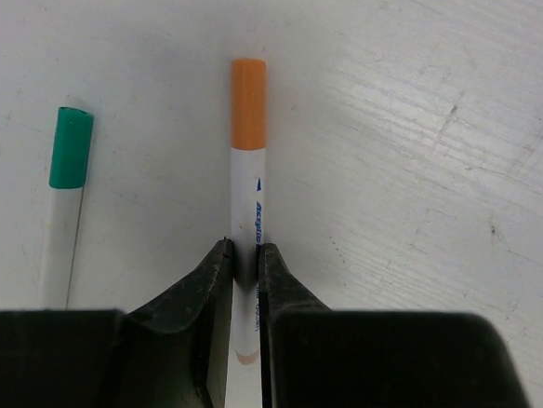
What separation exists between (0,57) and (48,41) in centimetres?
2.1

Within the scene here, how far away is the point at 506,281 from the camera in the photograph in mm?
146

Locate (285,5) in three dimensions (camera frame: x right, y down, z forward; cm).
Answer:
(0.5, -6.8, 12.5)

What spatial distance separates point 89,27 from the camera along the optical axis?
13.1 cm

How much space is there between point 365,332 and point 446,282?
132 millimetres

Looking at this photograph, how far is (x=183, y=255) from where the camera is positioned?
154 mm

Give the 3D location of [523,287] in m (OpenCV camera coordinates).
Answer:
(0.100, 0.033, 0.146)

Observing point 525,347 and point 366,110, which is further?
point 525,347

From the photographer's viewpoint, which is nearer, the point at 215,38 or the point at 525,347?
the point at 215,38

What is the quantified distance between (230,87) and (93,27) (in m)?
0.054

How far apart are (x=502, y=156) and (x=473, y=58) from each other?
36 mm

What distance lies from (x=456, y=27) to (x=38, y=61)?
150 mm

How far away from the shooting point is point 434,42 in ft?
0.409

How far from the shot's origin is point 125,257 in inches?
6.14

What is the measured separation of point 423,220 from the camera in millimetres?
142

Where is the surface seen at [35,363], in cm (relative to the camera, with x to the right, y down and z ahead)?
(-2.1, 1.4, 3.1)

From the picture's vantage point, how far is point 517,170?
13.4 cm

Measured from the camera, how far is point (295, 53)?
0.129 metres

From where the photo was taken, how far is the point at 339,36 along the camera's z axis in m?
0.126

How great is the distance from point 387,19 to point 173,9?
0.242ft
